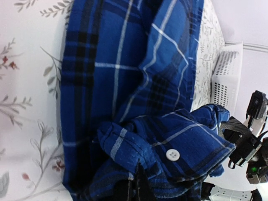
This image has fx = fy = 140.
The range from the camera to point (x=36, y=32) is 3 in.
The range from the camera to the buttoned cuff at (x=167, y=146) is 4 in.
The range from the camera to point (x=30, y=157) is 3 in.
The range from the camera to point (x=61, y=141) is 4 in.
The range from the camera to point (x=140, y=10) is 5 in.
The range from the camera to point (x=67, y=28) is 4 in.
